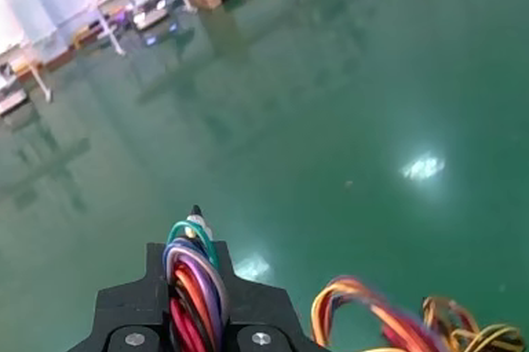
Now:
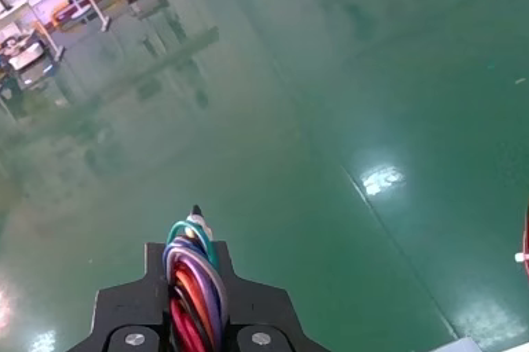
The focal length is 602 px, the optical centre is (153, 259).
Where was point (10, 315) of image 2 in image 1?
out of view
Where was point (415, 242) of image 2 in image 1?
hidden
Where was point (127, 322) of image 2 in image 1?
on the gripper
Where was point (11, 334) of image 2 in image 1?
out of view
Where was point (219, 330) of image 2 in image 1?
on the gripper
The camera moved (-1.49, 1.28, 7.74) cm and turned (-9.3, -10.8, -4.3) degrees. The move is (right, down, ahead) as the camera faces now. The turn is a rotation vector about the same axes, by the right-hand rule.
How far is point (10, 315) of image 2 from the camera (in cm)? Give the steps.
Match in image 1: out of view, so can't triangulate
Depth ≈ 301.0 cm
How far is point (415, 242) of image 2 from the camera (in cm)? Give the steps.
Match in image 1: hidden, so can't triangulate
Depth ≈ 203.5 cm
